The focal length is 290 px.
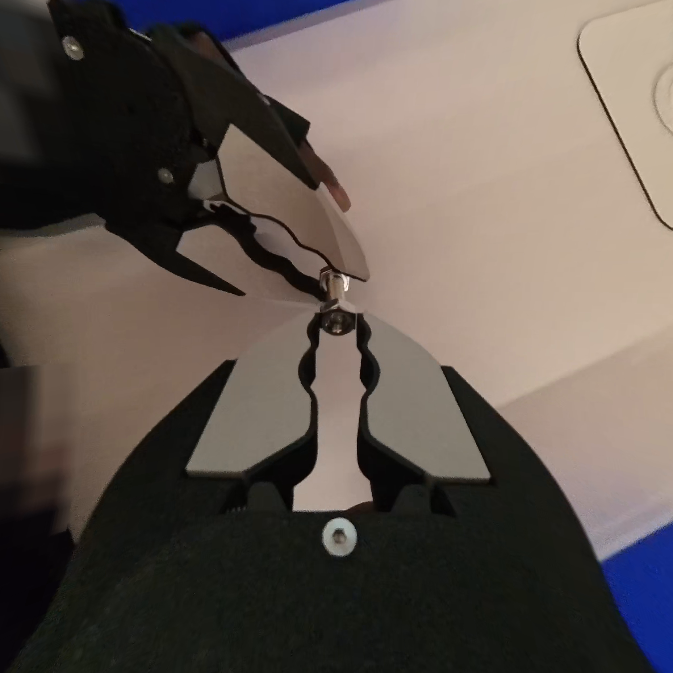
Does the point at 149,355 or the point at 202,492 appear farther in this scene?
the point at 149,355

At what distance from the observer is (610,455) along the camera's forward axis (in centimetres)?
24.3

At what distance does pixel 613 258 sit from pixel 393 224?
20.1 centimetres

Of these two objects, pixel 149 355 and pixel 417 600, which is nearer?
pixel 417 600

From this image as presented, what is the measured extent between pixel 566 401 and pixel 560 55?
325 mm

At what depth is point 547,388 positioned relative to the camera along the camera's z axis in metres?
0.25

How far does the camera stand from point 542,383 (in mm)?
246

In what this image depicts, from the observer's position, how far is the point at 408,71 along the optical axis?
0.26 meters

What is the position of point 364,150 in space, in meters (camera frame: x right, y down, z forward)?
(0.025, -0.165, 0.255)

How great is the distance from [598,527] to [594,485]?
0.03 meters

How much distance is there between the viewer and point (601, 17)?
10.87 inches

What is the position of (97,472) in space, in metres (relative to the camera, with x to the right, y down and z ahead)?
(-0.179, 0.102, 0.222)

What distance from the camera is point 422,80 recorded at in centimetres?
26.3

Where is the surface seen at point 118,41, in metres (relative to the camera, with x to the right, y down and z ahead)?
(-0.072, -0.099, 0.096)

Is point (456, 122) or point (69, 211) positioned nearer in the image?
point (69, 211)

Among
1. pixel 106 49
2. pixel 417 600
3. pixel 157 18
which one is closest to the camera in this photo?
pixel 417 600

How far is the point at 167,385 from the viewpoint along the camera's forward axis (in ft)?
0.76

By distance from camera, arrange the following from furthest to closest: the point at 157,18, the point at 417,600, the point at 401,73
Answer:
the point at 401,73 → the point at 157,18 → the point at 417,600

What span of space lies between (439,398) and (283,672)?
0.198 ft

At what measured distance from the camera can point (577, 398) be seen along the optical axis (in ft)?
0.81

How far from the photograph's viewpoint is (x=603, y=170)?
0.27 m

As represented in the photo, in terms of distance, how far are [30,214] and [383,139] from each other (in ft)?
0.96

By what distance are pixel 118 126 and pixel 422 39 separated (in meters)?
0.30
